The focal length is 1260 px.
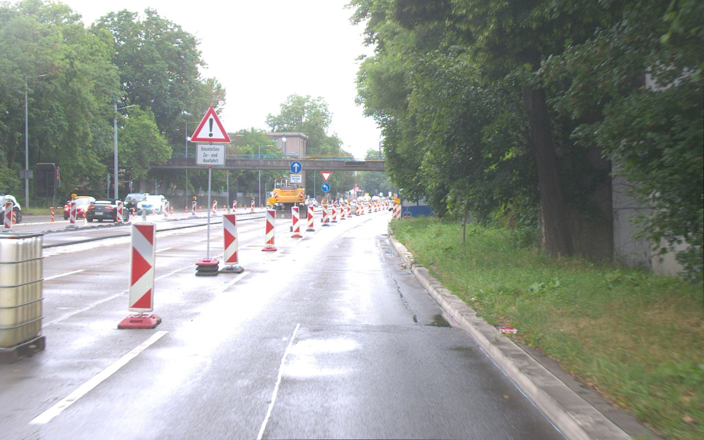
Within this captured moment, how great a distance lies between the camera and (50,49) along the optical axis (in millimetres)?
78764

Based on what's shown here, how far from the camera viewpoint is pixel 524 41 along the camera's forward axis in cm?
2074

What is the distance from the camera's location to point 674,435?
24.8 feet

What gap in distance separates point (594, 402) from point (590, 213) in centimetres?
1578

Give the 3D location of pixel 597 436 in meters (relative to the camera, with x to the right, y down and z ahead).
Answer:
(1.49, 1.32, 7.55)

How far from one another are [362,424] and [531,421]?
3.96 feet

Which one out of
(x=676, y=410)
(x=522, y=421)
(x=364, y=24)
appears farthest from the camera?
(x=364, y=24)

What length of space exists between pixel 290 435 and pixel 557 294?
8759 millimetres

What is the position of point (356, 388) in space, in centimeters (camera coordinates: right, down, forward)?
(6, 142, 1045)

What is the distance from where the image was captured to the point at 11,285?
38.1ft

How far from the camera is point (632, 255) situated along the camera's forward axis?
79.9ft

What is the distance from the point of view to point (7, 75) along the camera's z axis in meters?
74.3

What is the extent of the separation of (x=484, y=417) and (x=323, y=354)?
145 inches

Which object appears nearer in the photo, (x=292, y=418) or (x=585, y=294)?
(x=292, y=418)

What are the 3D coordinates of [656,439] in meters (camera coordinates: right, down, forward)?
(1.78, 1.29, 7.28)

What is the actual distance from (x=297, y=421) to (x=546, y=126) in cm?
1600

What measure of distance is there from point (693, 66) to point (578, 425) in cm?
474

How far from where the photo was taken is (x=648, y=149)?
12.3m

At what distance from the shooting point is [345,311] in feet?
57.7

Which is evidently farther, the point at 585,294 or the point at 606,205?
the point at 606,205

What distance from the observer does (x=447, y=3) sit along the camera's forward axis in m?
23.8

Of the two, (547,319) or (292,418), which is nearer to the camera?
(292,418)

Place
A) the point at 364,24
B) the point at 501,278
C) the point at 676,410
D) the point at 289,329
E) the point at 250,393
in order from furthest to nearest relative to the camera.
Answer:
the point at 364,24
the point at 501,278
the point at 289,329
the point at 250,393
the point at 676,410
